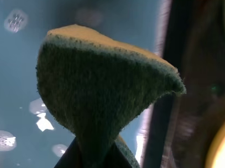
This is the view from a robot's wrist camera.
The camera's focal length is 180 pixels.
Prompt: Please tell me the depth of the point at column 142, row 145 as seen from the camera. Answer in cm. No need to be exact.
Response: Close to 20 centimetres.

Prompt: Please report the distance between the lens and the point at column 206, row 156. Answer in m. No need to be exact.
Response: 0.22 metres or so.

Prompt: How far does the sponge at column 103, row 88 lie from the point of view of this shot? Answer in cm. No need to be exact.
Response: Roughly 7 centimetres from the viewpoint.

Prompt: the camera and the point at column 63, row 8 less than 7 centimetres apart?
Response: no

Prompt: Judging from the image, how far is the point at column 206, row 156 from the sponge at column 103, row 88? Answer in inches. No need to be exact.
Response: About 8 inches apart.

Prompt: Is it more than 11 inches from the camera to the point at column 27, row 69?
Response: no

